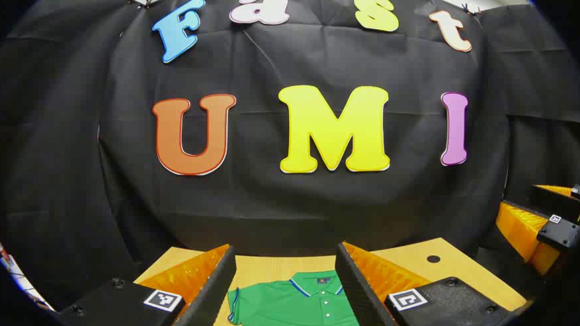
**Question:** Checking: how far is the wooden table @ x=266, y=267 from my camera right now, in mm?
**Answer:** 532 mm

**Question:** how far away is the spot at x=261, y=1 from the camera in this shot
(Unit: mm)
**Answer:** 538 mm

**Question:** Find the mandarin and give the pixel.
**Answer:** Mandarin not visible

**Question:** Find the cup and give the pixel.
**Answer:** Cup not visible

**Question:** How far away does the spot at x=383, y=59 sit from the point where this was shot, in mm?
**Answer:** 573 mm

